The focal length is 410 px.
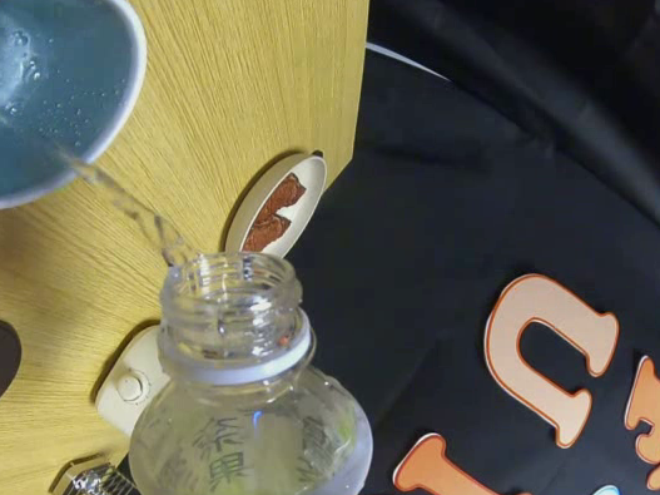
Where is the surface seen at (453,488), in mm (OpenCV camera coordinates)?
(231, 443, 559)

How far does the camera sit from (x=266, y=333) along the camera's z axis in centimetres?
7.4

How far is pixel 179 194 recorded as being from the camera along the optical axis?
0.356 m

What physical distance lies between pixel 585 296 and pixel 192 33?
0.875 m

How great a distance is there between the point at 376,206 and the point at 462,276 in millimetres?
226

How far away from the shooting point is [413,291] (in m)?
0.729

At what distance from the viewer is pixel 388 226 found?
31.19 inches

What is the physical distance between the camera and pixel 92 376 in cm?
36.4

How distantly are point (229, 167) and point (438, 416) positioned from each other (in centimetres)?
54.5

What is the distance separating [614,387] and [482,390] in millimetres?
350

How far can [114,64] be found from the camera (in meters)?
0.112

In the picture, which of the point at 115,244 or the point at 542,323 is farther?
the point at 542,323

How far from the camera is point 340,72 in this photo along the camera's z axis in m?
0.493

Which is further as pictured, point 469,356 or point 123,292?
point 469,356

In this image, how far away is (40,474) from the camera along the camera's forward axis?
343mm

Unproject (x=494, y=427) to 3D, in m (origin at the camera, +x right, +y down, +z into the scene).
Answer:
(0.303, 0.339, 0.616)

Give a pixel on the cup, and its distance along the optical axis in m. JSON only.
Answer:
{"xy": [5, 92], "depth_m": 0.117}

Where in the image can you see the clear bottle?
[248,420]

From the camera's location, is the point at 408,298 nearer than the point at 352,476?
No

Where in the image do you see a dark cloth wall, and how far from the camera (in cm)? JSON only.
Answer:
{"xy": [455, 193], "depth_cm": 85.1}
